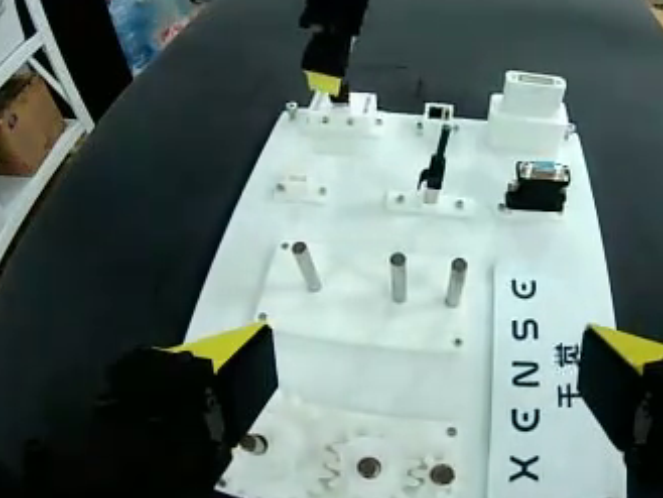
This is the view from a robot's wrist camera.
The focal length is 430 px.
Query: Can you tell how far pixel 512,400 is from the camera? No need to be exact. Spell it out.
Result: one hundred ninety-nine millimetres
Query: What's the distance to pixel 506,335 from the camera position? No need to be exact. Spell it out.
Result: two hundred twenty-one millimetres
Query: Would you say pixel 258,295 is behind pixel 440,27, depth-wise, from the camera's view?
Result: no
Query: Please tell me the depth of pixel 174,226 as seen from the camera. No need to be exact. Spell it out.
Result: three hundred eight millimetres
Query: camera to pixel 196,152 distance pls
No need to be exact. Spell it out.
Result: three hundred fifty-five millimetres
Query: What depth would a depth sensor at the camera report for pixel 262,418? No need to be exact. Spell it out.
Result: two hundred ten millimetres
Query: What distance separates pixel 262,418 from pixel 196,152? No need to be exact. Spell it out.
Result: two hundred thirty-seven millimetres
